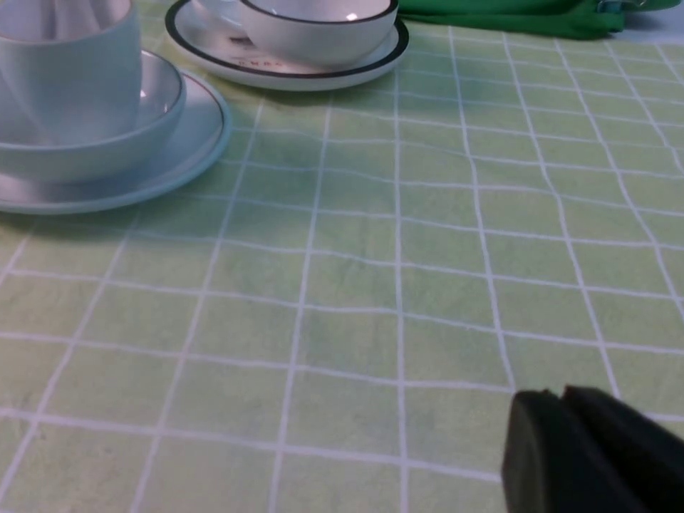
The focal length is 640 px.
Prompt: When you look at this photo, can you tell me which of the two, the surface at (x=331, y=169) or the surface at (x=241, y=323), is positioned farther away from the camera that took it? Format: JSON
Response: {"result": "surface at (x=331, y=169)"}

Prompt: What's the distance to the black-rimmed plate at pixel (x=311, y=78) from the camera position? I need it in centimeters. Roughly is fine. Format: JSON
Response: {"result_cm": 45}

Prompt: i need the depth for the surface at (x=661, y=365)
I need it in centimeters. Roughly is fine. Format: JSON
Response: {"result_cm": 30}

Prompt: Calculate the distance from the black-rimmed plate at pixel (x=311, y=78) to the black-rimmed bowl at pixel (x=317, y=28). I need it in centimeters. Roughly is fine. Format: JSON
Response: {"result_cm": 4}

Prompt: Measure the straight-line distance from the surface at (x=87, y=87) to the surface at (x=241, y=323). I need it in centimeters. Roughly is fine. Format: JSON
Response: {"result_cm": 14}

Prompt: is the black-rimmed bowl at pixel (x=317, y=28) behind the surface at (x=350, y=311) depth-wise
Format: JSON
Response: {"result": true}

